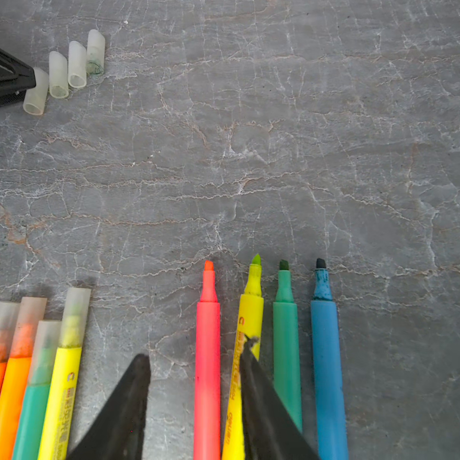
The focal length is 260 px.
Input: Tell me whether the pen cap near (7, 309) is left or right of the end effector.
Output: left
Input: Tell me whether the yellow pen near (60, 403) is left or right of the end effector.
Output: left
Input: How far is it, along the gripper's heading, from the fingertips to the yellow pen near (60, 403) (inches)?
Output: 1.3 in
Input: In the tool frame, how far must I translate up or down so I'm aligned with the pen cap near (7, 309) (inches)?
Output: down 1.6 in
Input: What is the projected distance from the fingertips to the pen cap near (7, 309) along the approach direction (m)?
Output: 0.072 m
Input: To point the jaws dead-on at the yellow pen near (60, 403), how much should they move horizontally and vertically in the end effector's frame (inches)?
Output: left 3.0 in / down 2.9 in
